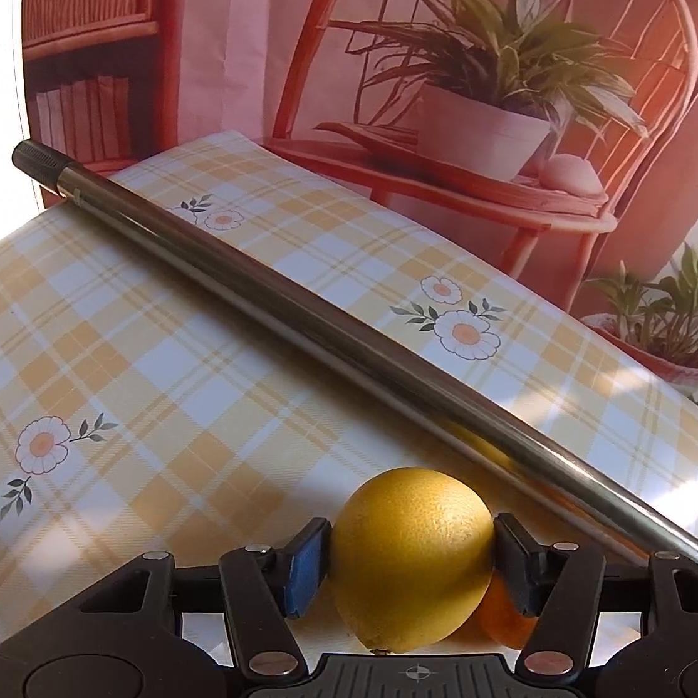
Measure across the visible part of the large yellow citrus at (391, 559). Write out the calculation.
True size ≈ 4.4 cm
Edge pixels: (329, 558), (492, 562)
Size in the image = √((492 - 329)² + (562 - 558)²) = 163 px
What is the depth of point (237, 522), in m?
0.172
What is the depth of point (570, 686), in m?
0.054
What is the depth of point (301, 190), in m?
0.325
